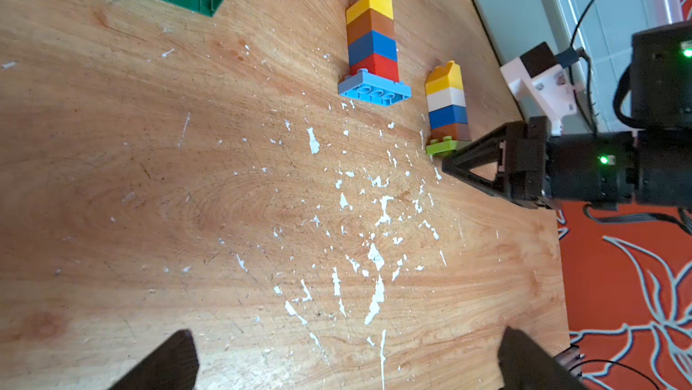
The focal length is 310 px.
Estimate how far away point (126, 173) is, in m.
0.16
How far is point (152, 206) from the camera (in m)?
0.17
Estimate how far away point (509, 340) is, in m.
0.09
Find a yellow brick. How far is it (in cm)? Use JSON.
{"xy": [375, 0], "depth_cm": 27.2}
